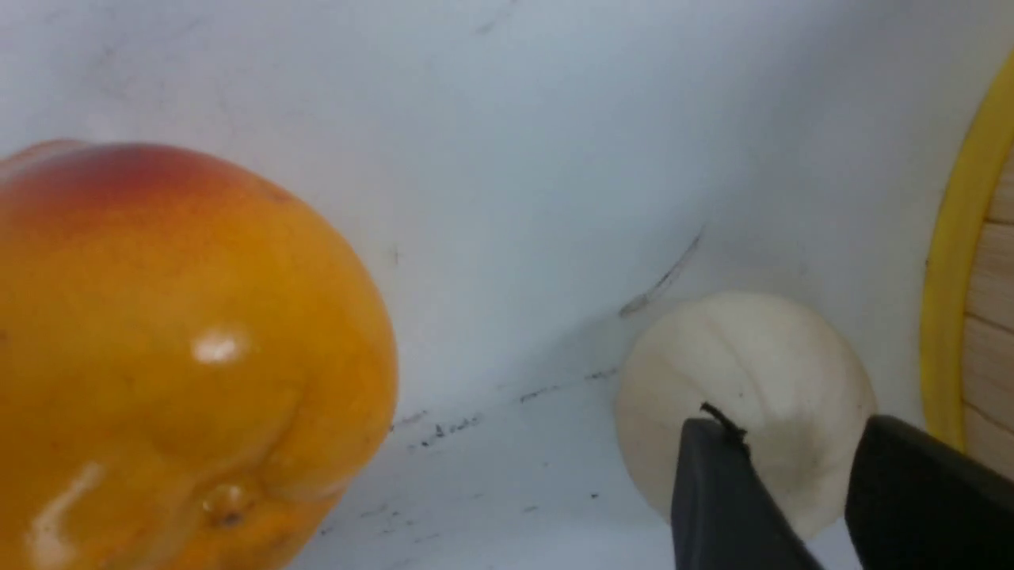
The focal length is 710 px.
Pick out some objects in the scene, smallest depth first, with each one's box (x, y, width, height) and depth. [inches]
1. orange fruit: [0, 141, 397, 429]; 4.0 in
2. yellow rimmed wooden basket: [921, 55, 93, 423]; 5.5 in

